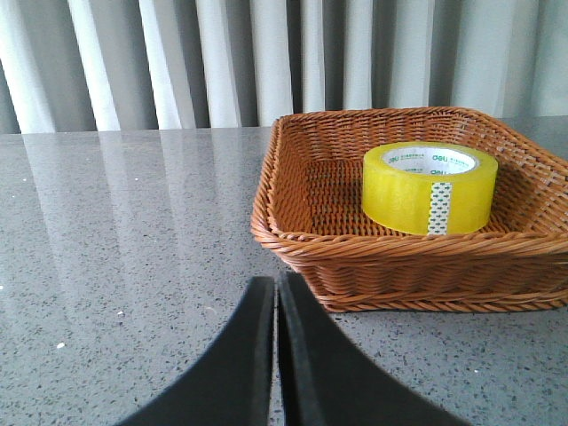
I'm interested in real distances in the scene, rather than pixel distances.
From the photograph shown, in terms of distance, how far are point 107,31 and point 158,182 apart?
0.340m

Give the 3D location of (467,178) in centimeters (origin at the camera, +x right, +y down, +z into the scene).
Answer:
(14.2, -1.1, 34.1)

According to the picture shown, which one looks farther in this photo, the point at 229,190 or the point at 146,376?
the point at 229,190

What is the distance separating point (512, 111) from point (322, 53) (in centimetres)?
33.2

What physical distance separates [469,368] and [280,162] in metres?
0.234

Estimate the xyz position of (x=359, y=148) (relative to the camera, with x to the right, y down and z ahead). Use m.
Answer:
(0.095, -0.056, 0.548)

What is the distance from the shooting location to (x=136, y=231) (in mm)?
426

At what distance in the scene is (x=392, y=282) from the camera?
27.8cm

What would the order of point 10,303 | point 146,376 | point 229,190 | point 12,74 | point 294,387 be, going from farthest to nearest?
point 12,74
point 229,190
point 10,303
point 146,376
point 294,387

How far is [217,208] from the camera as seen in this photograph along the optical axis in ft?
1.521

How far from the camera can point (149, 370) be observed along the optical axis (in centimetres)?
26.2

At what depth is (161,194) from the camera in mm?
506

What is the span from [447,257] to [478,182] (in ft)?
0.395

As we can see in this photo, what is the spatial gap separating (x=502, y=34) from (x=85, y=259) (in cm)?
67.1

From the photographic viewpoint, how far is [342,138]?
21.52 inches

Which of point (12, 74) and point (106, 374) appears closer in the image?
point (106, 374)

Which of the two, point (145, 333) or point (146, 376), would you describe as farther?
point (145, 333)

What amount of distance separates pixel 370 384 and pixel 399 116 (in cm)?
50.5

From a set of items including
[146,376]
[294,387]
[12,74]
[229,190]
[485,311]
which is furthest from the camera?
[12,74]

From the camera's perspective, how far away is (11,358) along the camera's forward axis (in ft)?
0.908

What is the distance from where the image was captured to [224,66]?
734mm

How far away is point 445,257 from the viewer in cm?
24.9

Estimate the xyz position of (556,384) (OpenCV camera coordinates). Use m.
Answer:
(0.146, 0.103, 0.234)
